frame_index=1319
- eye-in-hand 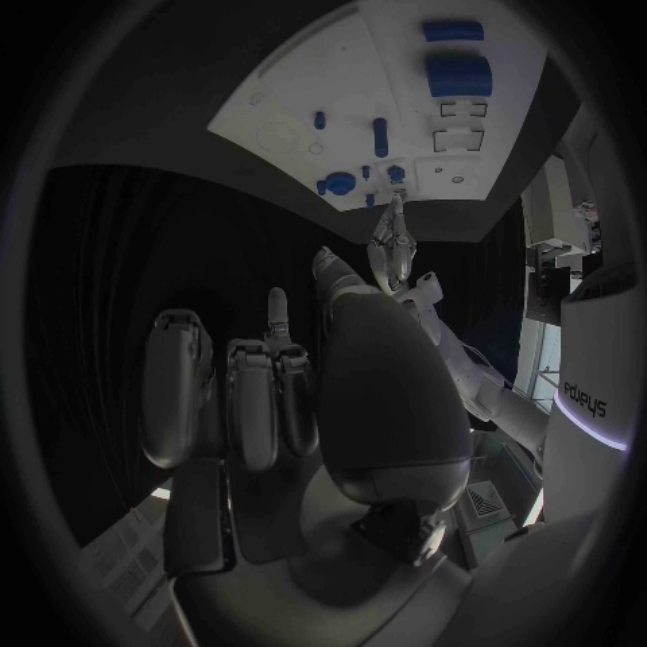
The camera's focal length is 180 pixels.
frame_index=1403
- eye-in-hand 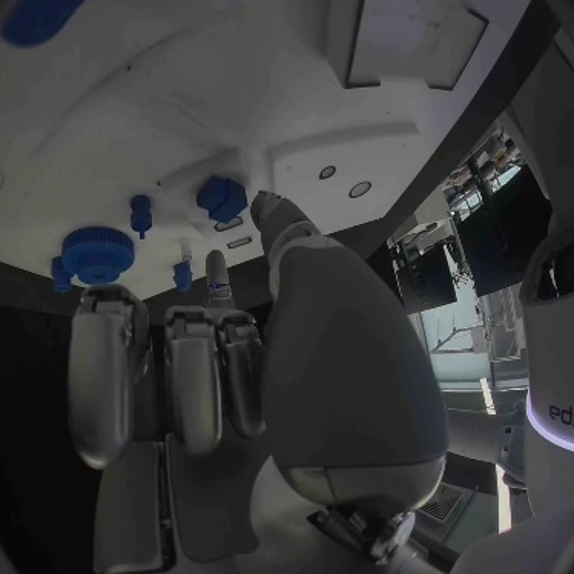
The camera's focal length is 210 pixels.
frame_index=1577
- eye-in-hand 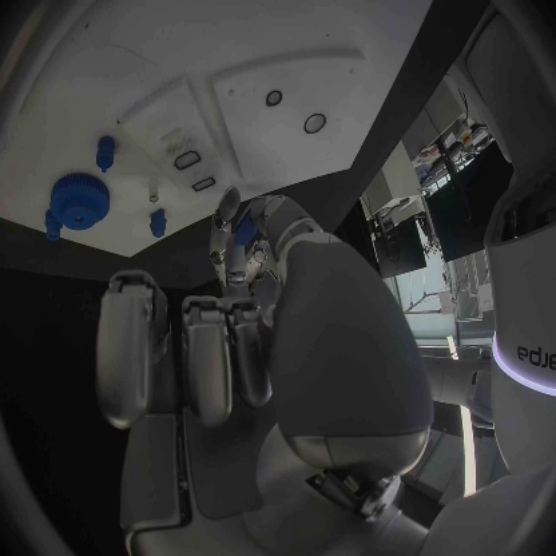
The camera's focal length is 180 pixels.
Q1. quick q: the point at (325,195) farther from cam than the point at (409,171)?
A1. no

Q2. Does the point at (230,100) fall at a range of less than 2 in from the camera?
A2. no

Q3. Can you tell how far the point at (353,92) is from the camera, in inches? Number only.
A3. 4.6

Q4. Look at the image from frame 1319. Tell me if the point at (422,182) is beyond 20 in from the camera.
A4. no

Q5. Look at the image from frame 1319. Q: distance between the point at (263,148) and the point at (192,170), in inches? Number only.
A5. 6.1

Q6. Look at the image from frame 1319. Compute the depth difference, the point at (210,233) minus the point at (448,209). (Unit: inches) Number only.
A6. 9.2

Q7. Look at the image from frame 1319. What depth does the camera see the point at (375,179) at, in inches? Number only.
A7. 12.4

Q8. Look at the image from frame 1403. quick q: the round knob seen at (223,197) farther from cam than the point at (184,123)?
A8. yes

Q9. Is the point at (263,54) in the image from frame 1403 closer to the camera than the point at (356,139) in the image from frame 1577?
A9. yes

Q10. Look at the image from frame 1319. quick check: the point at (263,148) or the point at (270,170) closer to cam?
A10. point at (263,148)

